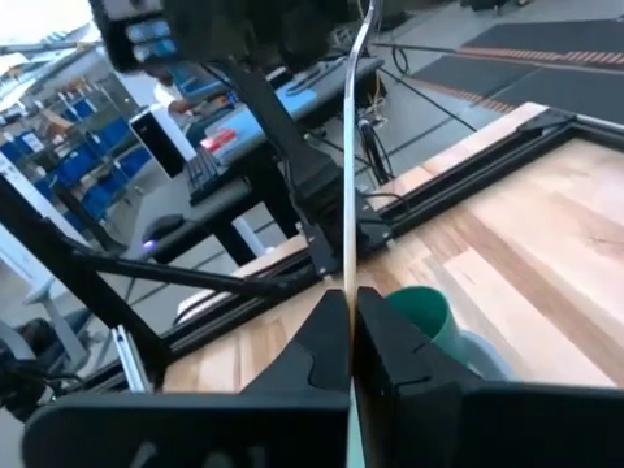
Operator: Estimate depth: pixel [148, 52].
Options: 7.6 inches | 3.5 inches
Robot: 7.6 inches
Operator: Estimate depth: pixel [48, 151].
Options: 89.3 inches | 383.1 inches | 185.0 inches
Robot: 185.0 inches
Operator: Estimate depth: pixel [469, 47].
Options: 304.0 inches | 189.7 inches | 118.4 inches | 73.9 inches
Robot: 189.7 inches
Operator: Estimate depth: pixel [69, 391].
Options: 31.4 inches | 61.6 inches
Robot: 31.4 inches
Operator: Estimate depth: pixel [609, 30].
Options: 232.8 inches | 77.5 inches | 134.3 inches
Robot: 134.3 inches
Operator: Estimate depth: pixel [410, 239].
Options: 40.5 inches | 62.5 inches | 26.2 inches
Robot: 26.2 inches
